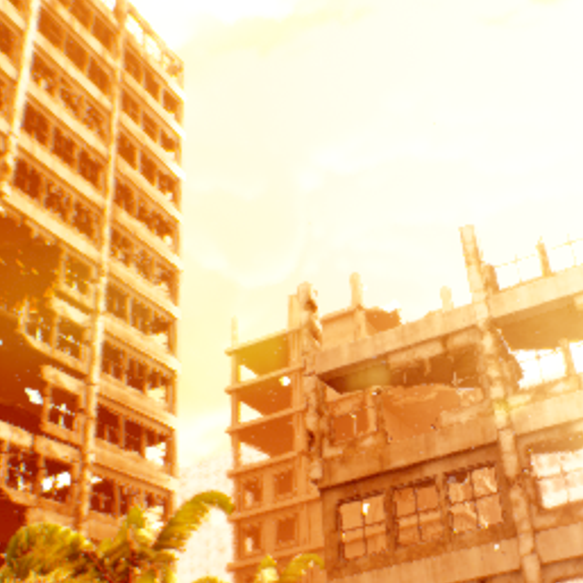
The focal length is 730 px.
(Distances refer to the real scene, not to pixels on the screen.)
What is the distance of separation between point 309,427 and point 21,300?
875 inches

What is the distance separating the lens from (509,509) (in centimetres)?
1519

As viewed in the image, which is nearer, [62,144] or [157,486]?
[157,486]

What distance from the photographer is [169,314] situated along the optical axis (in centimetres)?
3782

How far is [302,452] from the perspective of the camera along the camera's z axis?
46866 millimetres

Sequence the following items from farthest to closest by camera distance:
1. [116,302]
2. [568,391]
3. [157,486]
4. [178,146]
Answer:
1. [178,146]
2. [116,302]
3. [157,486]
4. [568,391]

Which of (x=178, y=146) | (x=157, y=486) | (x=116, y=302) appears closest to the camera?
(x=157, y=486)

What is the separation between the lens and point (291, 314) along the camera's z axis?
5249 centimetres

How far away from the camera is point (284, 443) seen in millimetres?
52199

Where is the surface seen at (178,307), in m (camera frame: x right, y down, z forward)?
(-5.26, 1.11, 38.50)

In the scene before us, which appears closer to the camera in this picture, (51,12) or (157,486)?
(157,486)

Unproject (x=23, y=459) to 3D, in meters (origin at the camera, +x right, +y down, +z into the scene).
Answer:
(-9.68, 6.56, 29.36)

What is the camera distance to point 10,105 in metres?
33.8

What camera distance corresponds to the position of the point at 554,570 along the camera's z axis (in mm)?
13971

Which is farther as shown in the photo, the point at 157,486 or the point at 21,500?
the point at 157,486

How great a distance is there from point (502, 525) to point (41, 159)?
1018 inches

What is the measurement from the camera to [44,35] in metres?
40.2

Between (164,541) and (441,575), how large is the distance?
5.90 m

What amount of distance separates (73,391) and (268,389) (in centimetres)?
2265

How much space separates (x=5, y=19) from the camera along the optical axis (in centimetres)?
3565

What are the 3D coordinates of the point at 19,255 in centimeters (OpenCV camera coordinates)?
(-1099, -114, 3446)

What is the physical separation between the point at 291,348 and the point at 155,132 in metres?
16.2

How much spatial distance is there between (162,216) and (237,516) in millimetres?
19113
